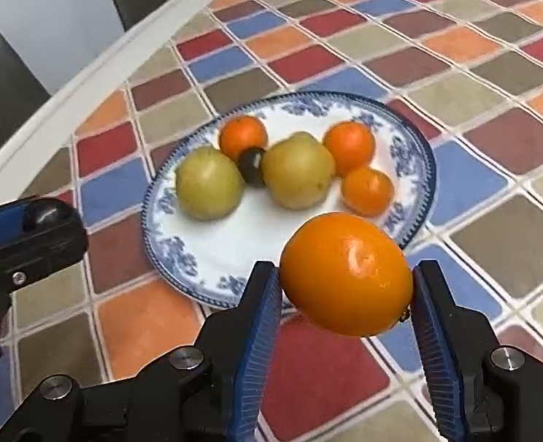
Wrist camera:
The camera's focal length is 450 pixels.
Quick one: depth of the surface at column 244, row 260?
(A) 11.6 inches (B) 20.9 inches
(A) 11.6 inches
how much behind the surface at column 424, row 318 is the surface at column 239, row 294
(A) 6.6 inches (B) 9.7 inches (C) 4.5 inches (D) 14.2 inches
(A) 6.6 inches
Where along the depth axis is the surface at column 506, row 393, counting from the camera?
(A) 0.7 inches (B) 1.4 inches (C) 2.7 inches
(C) 2.7 inches
